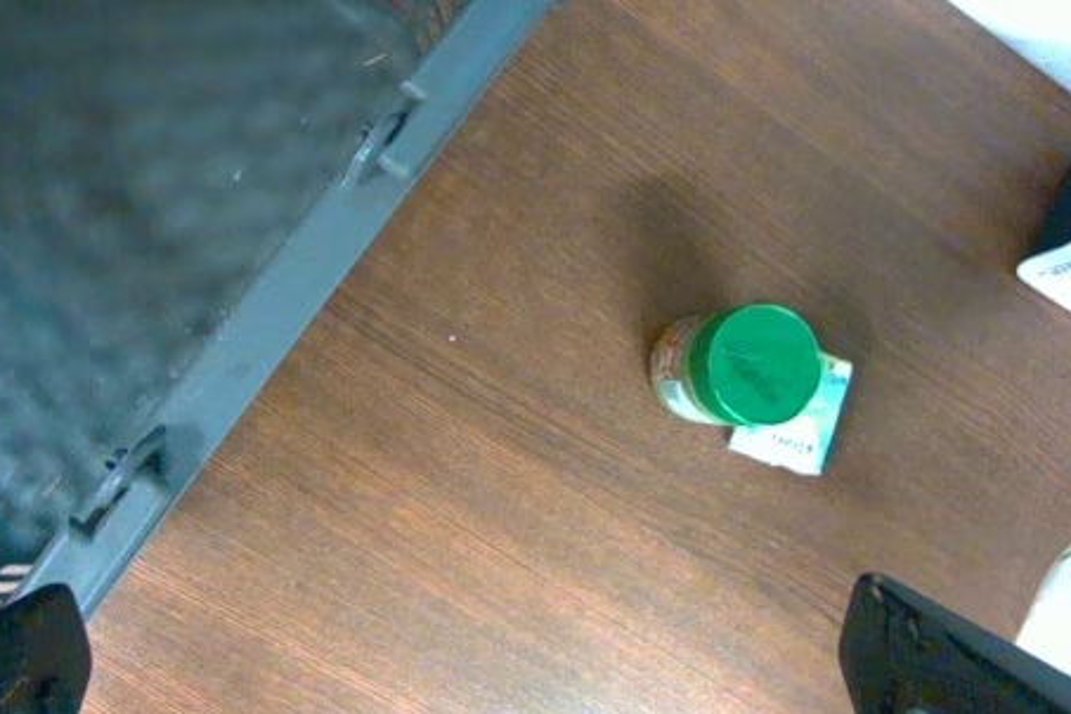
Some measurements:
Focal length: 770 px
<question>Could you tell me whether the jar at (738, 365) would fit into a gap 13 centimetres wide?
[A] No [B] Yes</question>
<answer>[B]</answer>
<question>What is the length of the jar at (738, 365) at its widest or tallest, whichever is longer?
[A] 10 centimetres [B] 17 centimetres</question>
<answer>[A]</answer>
